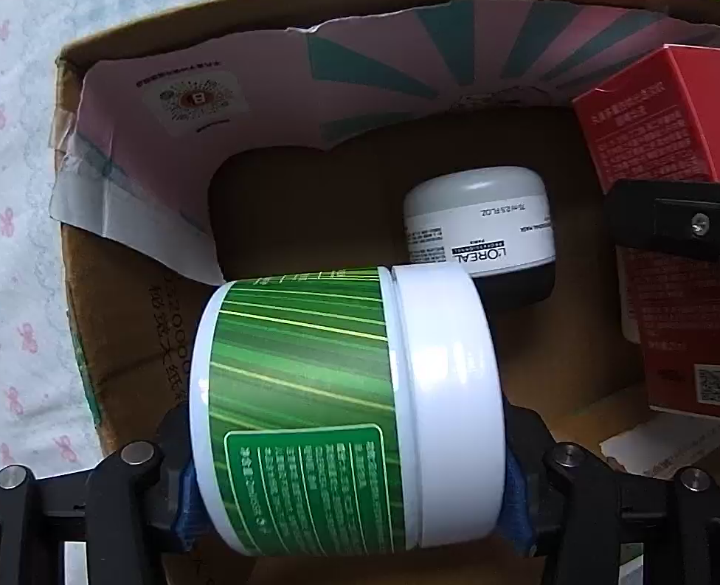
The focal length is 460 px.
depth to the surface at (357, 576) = 12.3 cm
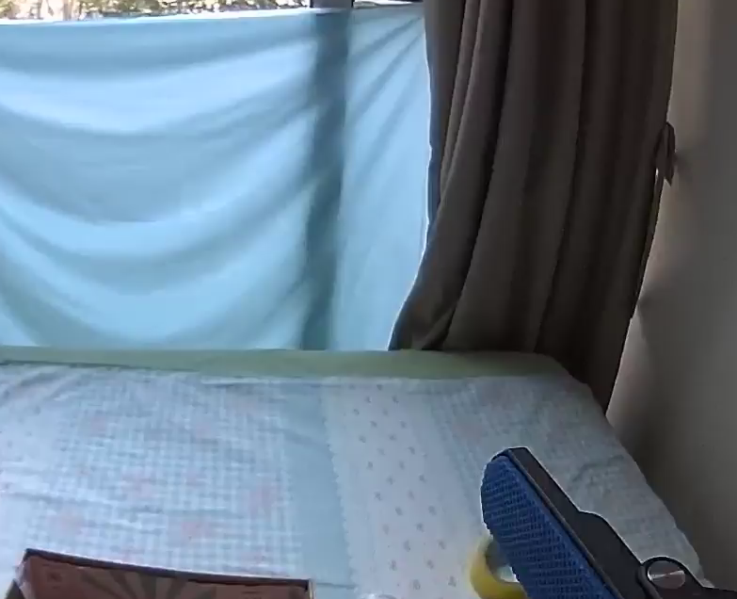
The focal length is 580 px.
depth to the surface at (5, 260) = 109.5 cm
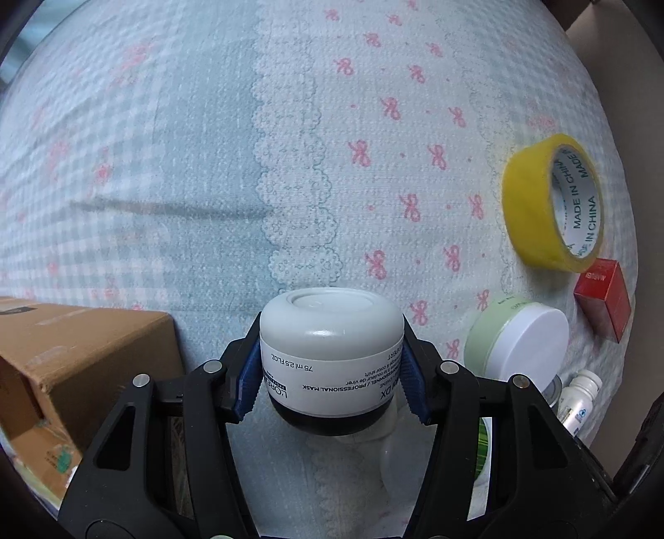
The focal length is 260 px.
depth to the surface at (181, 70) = 11.5 cm
